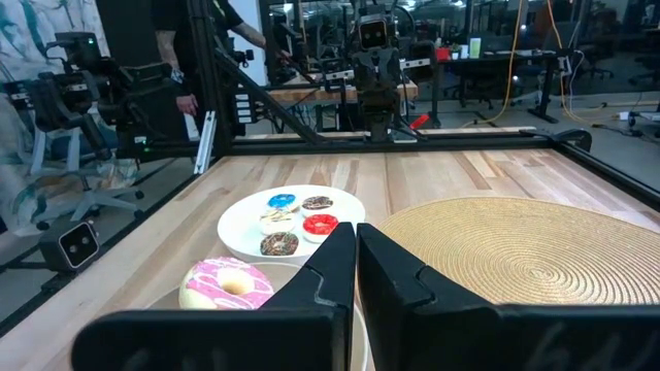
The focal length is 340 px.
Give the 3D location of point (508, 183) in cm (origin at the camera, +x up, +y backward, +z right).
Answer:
(0.3, -55.6, 29.9)

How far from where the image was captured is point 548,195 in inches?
19.95

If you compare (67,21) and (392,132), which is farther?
(67,21)

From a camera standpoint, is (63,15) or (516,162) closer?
(516,162)

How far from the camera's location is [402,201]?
20.39 inches

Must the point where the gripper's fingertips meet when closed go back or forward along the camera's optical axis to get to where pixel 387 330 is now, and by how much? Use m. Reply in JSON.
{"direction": "back", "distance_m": 0.037}

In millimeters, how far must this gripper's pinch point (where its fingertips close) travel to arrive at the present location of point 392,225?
355

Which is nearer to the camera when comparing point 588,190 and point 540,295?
point 540,295

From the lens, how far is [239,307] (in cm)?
26.6

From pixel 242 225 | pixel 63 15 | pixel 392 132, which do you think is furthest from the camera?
pixel 63 15

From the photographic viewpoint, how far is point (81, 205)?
2230mm

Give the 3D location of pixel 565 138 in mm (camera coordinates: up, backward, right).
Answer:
(100, -702, 498)

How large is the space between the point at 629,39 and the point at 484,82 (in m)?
1.704

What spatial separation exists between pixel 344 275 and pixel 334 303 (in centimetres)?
1.1

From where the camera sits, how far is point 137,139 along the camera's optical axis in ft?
2.712

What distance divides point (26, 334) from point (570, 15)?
16.367 feet

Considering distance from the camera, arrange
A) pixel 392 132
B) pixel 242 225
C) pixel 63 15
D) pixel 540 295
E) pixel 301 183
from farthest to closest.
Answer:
pixel 63 15 → pixel 392 132 → pixel 301 183 → pixel 242 225 → pixel 540 295

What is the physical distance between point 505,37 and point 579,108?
1343 millimetres

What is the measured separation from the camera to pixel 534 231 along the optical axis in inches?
16.39

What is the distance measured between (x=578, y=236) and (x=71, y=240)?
59.7 cm

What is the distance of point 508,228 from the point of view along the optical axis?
428 millimetres

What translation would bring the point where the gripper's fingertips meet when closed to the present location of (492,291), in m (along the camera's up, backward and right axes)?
(-0.084, -0.215, 0.148)

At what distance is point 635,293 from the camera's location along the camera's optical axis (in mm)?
308

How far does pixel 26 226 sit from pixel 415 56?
2.551 meters

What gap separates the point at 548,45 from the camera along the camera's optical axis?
3.817 m

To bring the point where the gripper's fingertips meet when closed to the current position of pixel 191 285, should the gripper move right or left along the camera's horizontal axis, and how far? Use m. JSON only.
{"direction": "left", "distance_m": 0.122}

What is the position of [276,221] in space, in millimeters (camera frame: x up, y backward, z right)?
(-47, -444, -70)
